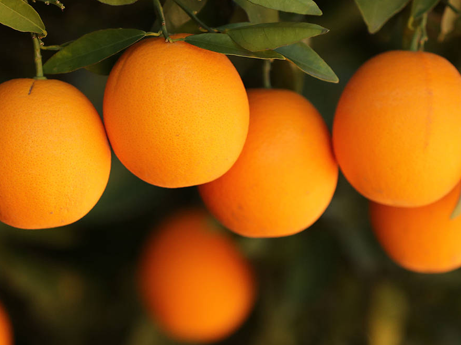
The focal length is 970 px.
1. What's the camera depth reading for the ripe orange located at (404, 129)?
(A) 116 millimeters
(B) 237 millimeters
(C) 485 millimeters
(C) 485 millimeters
